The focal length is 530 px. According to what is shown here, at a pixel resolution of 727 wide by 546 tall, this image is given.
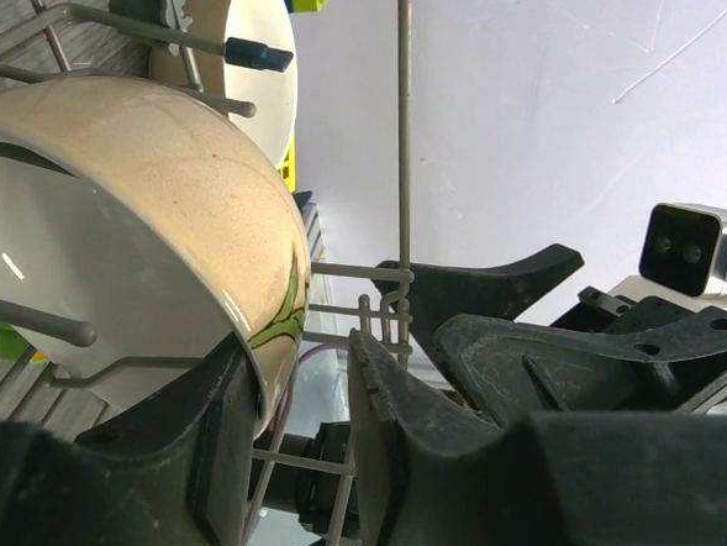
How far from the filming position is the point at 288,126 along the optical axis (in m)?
0.356

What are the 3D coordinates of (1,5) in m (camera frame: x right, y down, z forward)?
(-0.142, -0.105, 0.193)

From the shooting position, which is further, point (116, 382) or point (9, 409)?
point (9, 409)

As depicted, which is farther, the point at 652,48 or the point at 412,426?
the point at 652,48

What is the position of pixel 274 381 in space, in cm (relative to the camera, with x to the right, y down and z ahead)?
(-2.1, 2.5, 12.5)

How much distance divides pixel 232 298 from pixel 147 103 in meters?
0.051

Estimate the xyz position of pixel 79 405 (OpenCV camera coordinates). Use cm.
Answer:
(-14.4, 6.7, 25.7)

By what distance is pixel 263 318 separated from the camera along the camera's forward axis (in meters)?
0.118

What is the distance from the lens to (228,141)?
126 mm

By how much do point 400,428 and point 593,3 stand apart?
1.566 ft

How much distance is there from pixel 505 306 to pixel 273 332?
203 millimetres

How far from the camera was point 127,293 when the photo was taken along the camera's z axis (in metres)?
0.184

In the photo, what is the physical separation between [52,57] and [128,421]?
0.212 meters

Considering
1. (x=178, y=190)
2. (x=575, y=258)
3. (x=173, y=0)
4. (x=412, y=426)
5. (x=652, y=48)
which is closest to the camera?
(x=412, y=426)

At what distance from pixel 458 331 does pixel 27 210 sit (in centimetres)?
15.1

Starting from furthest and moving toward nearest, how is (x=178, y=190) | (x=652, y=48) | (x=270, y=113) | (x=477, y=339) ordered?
1. (x=652, y=48)
2. (x=270, y=113)
3. (x=477, y=339)
4. (x=178, y=190)

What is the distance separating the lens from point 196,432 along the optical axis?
71mm

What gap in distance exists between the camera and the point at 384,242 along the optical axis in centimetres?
67.5

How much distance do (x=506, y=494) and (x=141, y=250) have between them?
17.5cm

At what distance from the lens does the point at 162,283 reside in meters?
0.186

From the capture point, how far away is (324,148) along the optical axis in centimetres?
58.8

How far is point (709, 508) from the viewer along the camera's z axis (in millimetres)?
33
